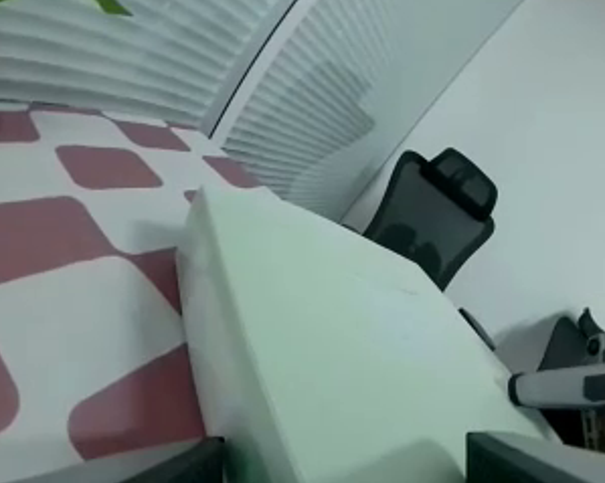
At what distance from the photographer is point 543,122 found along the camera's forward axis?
125.3 cm

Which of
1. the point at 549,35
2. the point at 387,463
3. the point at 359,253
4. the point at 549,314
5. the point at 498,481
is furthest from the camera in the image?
the point at 549,314

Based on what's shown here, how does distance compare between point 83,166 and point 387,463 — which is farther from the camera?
point 83,166

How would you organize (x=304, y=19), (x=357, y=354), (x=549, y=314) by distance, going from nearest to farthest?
(x=357, y=354)
(x=304, y=19)
(x=549, y=314)

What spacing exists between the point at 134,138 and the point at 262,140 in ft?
1.174

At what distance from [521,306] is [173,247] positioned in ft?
6.191

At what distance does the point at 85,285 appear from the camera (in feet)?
0.509

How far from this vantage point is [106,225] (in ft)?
0.664

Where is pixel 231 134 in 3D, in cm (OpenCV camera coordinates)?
(-13.4, -20.2, 57.6)

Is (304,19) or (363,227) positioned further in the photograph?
(363,227)

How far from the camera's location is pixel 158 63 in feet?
1.251

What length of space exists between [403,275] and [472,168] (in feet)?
3.952

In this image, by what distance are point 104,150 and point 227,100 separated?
27.5 cm

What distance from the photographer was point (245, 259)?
137 millimetres

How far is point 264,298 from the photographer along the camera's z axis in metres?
0.120

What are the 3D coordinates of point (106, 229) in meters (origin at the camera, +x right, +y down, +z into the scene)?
(-0.135, -0.012, 0.199)

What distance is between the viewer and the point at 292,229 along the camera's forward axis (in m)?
0.197

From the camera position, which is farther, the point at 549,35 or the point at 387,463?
the point at 549,35

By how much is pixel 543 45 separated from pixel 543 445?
6.325 feet

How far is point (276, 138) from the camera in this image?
69.8cm

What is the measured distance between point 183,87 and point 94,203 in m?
0.303

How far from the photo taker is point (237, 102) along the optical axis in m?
0.508

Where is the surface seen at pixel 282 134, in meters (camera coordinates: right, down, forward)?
(-0.049, -0.247, 0.706)
